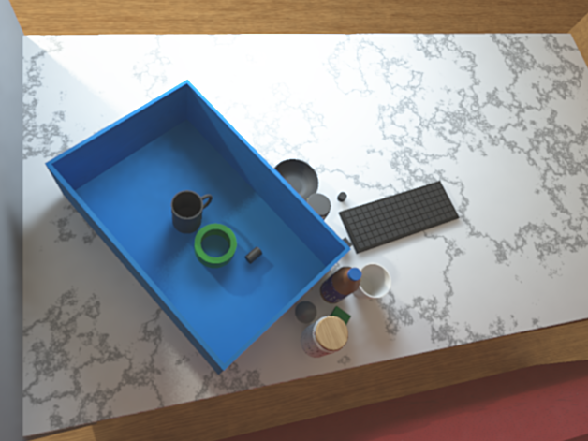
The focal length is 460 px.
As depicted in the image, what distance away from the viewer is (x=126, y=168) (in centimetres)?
122.4

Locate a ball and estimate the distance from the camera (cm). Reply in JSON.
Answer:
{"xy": [305, 312], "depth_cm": 113.5}

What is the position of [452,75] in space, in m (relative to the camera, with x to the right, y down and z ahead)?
(0.556, -0.510, 1.610)

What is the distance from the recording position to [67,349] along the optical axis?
1.042 meters

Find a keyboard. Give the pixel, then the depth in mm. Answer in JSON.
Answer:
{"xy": [397, 216], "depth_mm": 1334}

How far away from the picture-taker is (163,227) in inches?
46.74

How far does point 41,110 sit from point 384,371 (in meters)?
1.690

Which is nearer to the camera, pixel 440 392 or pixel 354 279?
pixel 354 279

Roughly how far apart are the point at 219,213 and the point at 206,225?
50mm

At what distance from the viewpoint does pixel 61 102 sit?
125.5 centimetres

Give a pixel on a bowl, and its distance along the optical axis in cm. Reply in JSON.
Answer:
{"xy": [299, 176], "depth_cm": 132.7}

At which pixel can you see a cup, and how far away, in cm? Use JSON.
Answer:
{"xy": [373, 282], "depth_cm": 124.5}

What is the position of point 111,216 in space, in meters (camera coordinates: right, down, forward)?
(-0.466, -0.010, 1.169)

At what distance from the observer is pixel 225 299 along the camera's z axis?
3.793 feet

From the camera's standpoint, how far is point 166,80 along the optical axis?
135.1cm

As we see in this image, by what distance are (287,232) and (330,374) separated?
1015mm

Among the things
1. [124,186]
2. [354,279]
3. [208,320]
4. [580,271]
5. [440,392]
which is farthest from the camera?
[440,392]

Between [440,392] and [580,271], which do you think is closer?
[580,271]

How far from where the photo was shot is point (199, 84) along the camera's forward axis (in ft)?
4.501

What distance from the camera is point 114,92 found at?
1.301m

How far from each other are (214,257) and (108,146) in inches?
14.97
